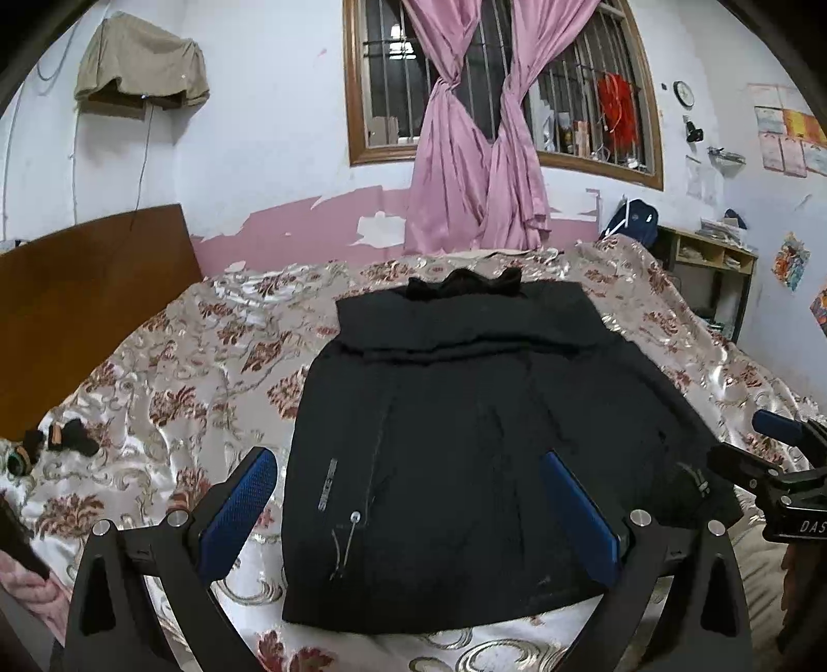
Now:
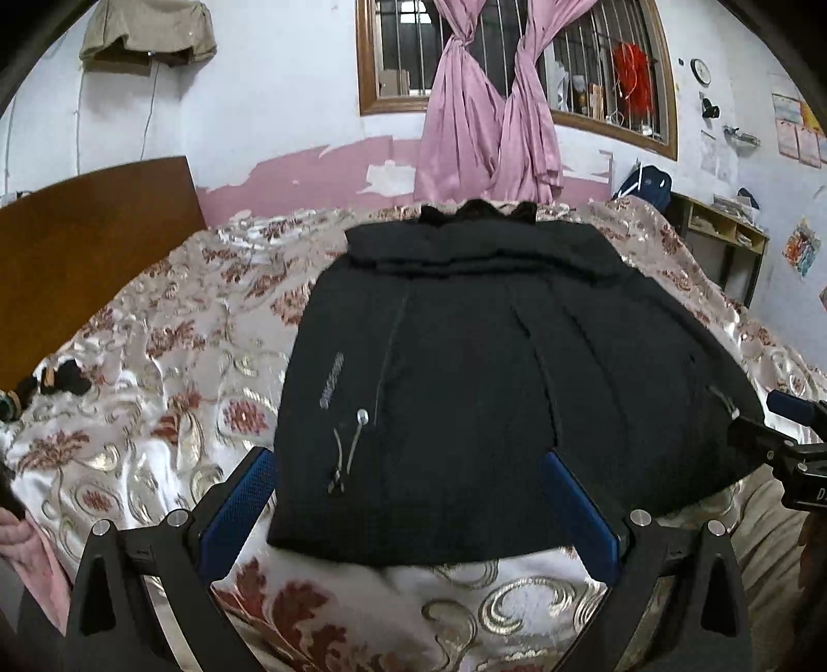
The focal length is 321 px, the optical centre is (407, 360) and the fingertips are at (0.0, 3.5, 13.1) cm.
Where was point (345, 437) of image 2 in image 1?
[341, 536]
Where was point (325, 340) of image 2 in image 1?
[320, 437]
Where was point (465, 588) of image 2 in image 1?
[445, 648]
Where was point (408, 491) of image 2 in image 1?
[396, 570]
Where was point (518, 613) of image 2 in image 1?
[489, 667]
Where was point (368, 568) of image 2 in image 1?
[364, 636]
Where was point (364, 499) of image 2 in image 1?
[359, 585]
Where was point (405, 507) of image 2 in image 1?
[394, 584]
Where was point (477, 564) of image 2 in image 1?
[455, 631]
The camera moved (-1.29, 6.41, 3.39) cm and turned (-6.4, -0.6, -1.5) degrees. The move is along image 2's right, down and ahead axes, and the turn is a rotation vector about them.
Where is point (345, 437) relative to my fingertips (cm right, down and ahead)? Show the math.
In image 1: (341, 536)
Lens distortion: too large to triangulate
Depth by eye ≈ 21.7 cm
Right of the camera ≈ -4.3 cm
Down from the camera ≈ 5.4 cm
From the fingertips = (right, down, depth) - fingertips = (-4.3, 5.4, 21.7) - (0.0, 3.5, 13.1) = (-4.3, 1.9, 8.6) cm
Between the fingers? no
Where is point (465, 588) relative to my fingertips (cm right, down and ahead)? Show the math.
In image 1: (445, 648)
Lens distortion: too large to triangulate
Depth by eye ≈ 18.0 cm
Right of the camera ≈ 4.1 cm
Down from the camera ≈ 15.9 cm
From the fingertips = (right, down, depth) - fingertips = (4.1, 15.9, 18.0) - (0.0, 3.5, 13.1) = (4.1, 12.4, 4.9) cm
Between the fingers? no
